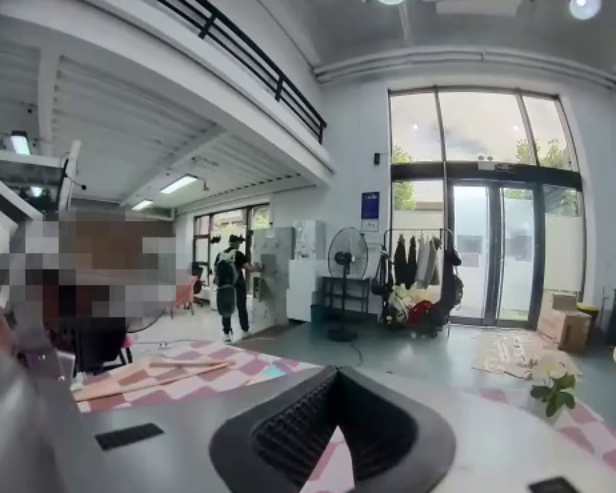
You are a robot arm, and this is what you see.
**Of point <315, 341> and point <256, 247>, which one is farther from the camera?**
Point <256, 247>.

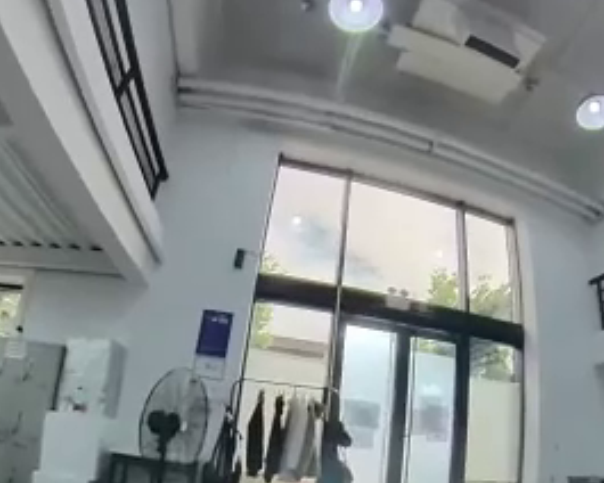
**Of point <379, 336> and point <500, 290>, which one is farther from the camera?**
Point <500, 290>.

